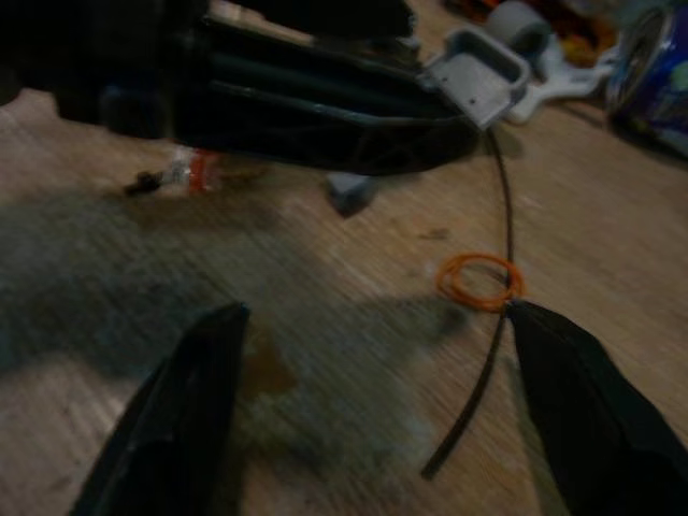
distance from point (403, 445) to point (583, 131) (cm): 19.4
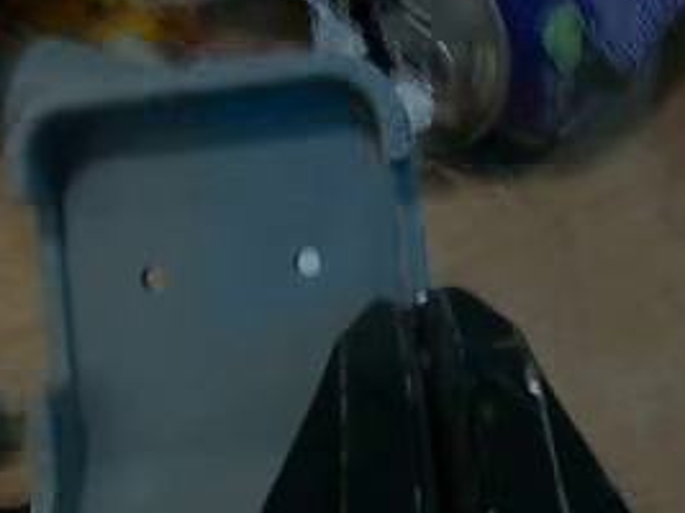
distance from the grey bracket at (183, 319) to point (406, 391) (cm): 4.1
